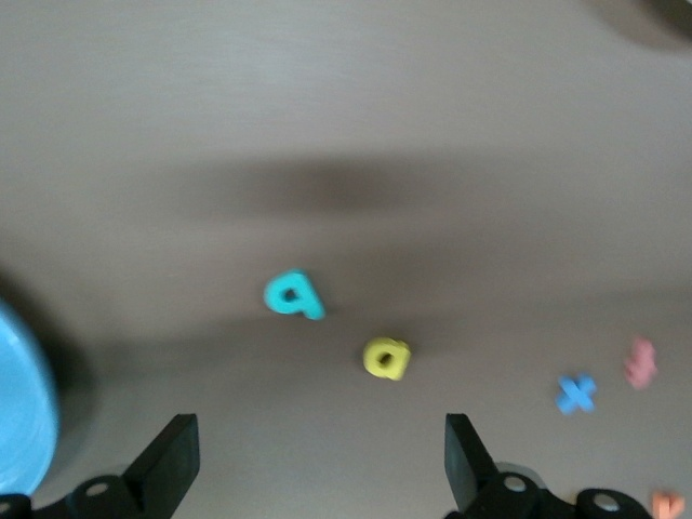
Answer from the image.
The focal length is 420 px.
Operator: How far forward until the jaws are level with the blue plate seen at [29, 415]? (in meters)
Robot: Still 0.076 m.
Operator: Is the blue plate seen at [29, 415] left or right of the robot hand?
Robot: From what I can see, left.
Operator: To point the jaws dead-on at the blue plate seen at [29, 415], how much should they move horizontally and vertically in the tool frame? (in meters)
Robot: The gripper should go 0.177 m left and 0.033 m down.
